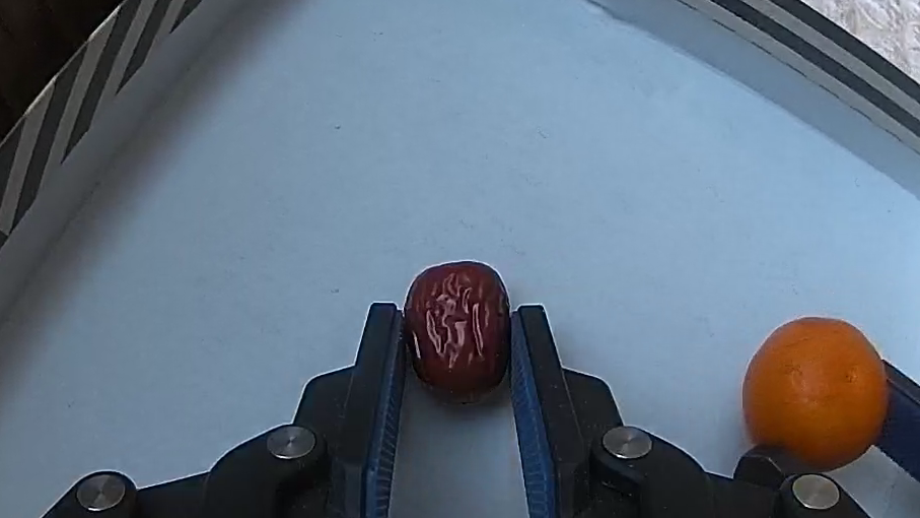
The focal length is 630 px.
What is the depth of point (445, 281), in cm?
12.1
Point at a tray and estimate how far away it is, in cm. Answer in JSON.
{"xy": [218, 3], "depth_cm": 14.9}
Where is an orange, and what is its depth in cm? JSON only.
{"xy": [817, 391], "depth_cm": 10.0}
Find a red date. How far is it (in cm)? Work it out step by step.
Position in the image: (458, 345)
Endpoints: (457, 262), (457, 401)
Apparent span = 401 - 262 = 139 px
Real span ≈ 2.7 cm
Distance from the camera = focal length × real span / apparent span = 630 × 2.7 / 139 = 12.2 cm
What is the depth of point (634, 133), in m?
0.158
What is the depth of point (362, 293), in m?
0.134
